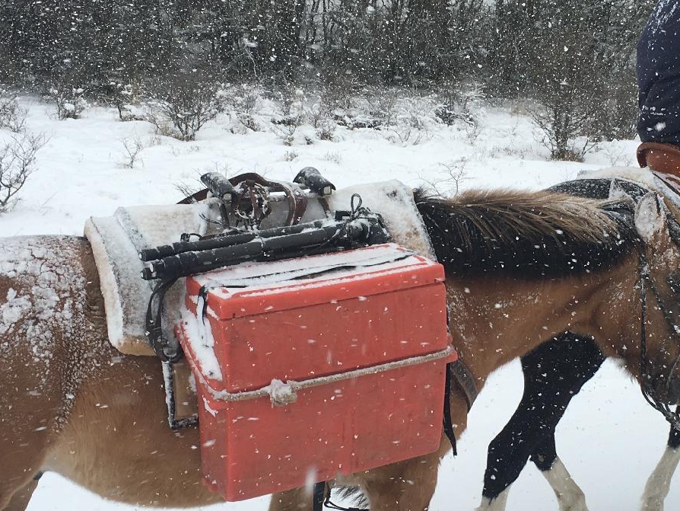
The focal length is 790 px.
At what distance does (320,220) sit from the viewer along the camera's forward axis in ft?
7.64

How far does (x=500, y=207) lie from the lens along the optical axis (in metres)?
2.55

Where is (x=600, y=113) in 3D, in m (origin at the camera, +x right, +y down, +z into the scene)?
(3.20, -1.75, 9.36)

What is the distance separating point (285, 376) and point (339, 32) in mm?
12165

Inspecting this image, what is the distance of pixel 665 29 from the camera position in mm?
2995

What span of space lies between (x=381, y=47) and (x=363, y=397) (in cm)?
1155

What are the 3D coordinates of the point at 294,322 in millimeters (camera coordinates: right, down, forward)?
(-100, 159, 1907)

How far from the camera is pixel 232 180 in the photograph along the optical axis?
246 cm

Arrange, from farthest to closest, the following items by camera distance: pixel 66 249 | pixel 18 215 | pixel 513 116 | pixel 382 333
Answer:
pixel 513 116, pixel 18 215, pixel 66 249, pixel 382 333

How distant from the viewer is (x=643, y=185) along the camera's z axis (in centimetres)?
293

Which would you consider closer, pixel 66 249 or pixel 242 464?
pixel 242 464

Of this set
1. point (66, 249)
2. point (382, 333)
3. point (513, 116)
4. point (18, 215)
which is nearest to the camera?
point (382, 333)

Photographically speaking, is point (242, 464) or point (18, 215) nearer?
point (242, 464)

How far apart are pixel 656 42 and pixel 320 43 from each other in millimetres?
10846

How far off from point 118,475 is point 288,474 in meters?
0.52

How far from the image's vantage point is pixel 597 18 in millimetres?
12803

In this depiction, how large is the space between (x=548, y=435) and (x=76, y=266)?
6.74ft

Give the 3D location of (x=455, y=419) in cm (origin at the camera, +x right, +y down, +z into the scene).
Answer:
(37, 52, 247)

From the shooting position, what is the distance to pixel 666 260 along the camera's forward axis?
8.76 ft

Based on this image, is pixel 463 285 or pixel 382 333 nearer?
pixel 382 333

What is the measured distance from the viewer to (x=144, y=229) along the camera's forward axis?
2313 mm

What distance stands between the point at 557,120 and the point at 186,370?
7875 millimetres

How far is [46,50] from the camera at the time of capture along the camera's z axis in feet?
37.4
